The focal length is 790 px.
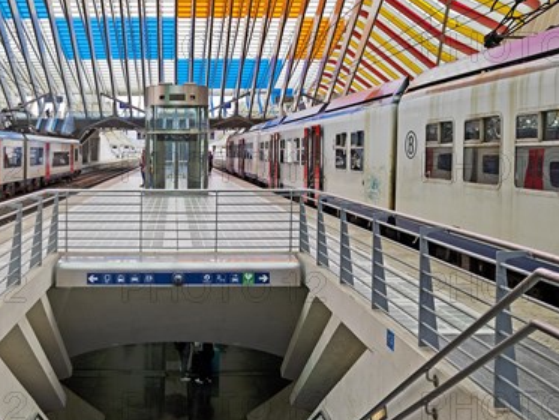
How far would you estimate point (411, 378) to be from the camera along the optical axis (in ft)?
19.0

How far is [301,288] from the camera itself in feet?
40.2

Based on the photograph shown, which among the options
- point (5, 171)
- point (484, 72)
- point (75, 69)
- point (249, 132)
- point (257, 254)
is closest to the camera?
point (484, 72)

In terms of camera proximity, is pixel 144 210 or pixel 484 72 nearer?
pixel 484 72

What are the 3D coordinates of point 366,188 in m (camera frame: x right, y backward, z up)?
(1.69, -15.40, 0.42)

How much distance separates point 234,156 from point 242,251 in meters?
36.6

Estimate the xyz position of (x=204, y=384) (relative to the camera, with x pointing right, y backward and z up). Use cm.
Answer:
(-167, -1759, -388)

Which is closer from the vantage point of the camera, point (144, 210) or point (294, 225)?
point (294, 225)

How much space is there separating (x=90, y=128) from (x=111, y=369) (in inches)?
1663

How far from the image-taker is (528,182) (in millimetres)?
8805

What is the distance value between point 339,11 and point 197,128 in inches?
629

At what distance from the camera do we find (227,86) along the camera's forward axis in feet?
200

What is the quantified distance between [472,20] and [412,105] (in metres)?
21.8

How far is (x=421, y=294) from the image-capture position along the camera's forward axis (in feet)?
20.3

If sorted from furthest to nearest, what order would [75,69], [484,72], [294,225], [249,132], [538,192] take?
1. [75,69]
2. [249,132]
3. [294,225]
4. [484,72]
5. [538,192]

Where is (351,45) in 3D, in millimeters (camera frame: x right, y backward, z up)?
(4813, -53116, 10991)

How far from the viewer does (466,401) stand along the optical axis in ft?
17.1

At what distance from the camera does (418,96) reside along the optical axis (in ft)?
41.8

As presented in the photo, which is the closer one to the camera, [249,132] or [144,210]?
[144,210]

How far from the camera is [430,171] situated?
11970 millimetres

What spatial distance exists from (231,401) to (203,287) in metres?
5.85

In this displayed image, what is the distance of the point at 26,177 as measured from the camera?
3156 cm

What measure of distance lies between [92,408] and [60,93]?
152 ft
